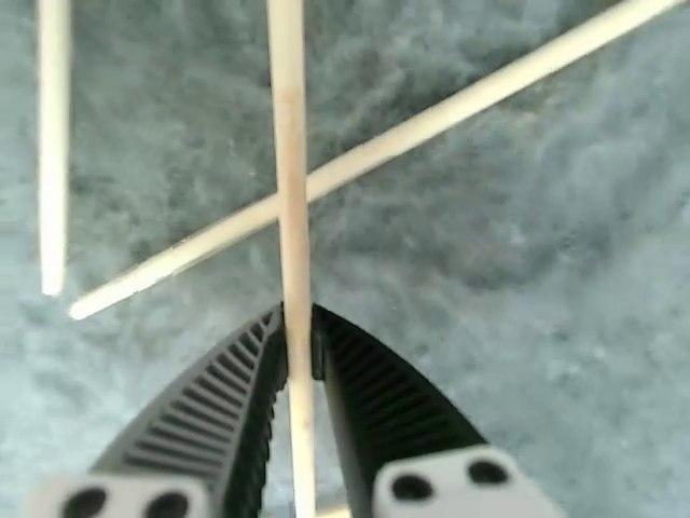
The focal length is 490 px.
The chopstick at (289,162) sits 0.11 meters from the camera.
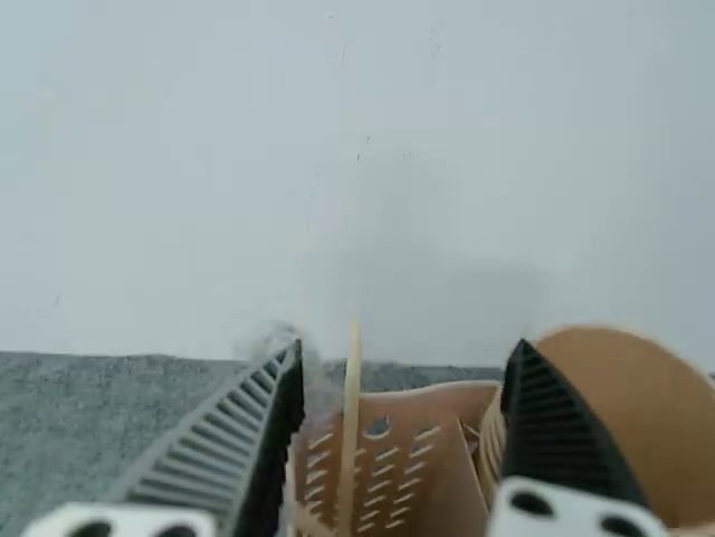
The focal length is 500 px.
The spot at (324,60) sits 0.25 meters from the camera.
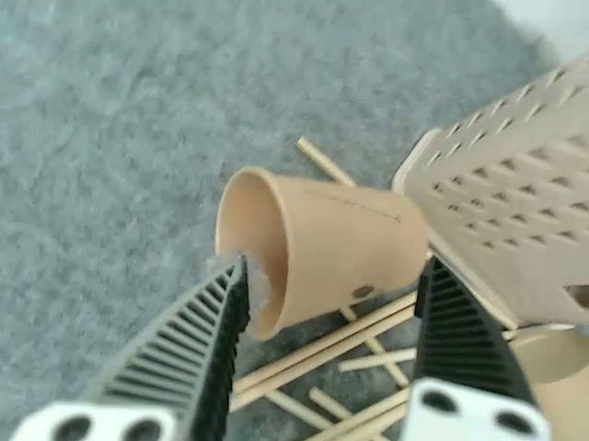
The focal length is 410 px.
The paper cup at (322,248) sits 0.15 meters from the camera.
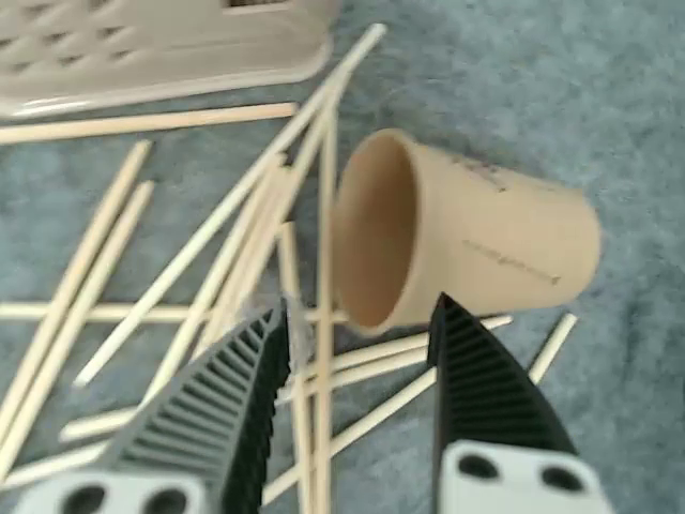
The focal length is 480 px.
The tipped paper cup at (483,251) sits 0.16 meters from the camera.
